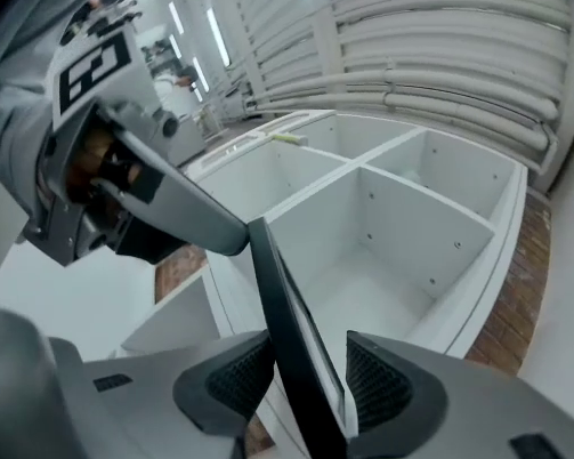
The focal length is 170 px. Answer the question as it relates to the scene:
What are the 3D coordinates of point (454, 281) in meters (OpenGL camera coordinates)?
(0.301, -0.091, -0.217)

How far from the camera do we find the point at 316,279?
0.442 meters

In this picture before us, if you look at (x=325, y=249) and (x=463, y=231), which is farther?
(x=325, y=249)

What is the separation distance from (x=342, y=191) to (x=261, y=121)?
2.986 m

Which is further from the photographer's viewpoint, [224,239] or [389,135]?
[389,135]

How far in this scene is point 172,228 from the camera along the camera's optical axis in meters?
0.092

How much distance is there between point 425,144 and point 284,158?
17.99 inches

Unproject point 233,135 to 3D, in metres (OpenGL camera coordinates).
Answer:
(-0.865, 1.482, -2.549)

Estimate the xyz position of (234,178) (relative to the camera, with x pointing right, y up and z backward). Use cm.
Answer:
(-19.1, 18.4, -61.2)

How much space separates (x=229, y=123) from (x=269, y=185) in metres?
3.960

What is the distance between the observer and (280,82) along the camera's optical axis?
2267mm

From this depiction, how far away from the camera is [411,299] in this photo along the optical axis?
1.032ft

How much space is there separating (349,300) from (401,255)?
16.3cm

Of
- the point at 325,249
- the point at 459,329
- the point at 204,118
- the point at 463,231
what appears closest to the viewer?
the point at 459,329

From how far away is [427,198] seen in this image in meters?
0.212

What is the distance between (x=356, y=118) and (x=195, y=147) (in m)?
2.407

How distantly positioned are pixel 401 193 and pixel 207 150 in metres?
2.791

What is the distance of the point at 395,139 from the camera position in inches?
13.85

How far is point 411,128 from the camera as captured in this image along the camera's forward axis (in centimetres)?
41.3

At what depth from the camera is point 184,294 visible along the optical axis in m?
0.251

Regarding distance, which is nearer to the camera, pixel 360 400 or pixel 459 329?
pixel 360 400

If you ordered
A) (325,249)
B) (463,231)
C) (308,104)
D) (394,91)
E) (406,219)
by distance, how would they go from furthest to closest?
(308,104)
(394,91)
(325,249)
(406,219)
(463,231)

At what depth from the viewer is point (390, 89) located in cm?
86.8
